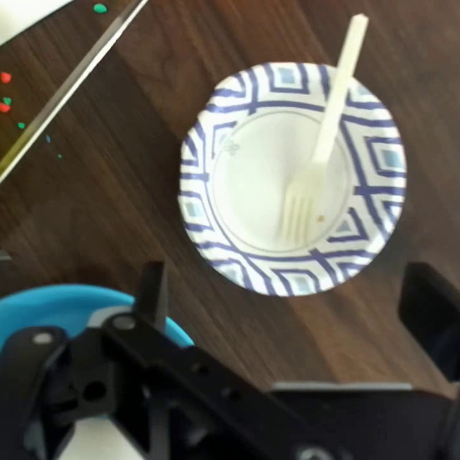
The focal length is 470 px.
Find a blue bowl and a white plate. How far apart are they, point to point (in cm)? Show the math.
Blue bowl: pixel (61, 305), depth ~ 28.8 cm
White plate: pixel (251, 138), depth ~ 32.9 cm
Offset across the image ~ 16.5 cm
Depth offset = 32.9 - 28.8 = 4.1 cm
Total distance = sqrt(offset across the image**2 + depth offset**2) = sqrt(16.5**2 + 4.1**2) = 17.0 cm
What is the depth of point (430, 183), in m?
0.35
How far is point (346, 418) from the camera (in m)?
0.09
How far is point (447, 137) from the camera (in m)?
0.35
